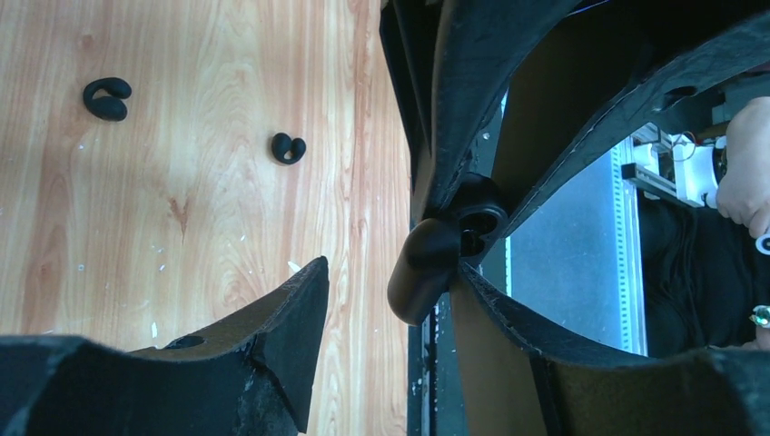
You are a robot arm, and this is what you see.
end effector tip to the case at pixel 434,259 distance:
0.025 m.
